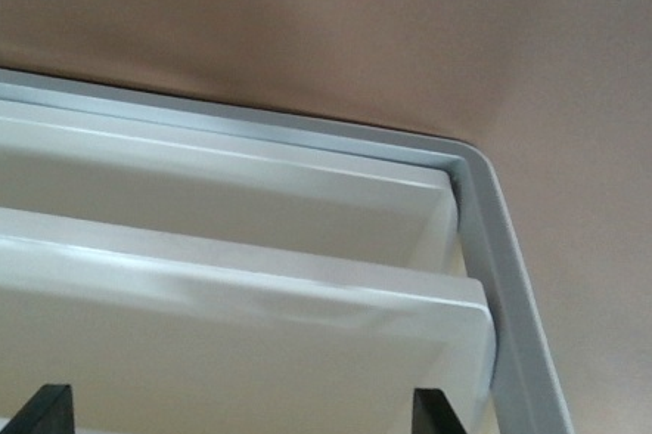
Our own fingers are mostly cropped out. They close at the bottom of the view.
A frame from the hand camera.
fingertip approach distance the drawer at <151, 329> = 4.3 centimeters
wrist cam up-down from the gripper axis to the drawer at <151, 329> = Up by 1.3 centimeters
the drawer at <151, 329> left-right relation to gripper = Left
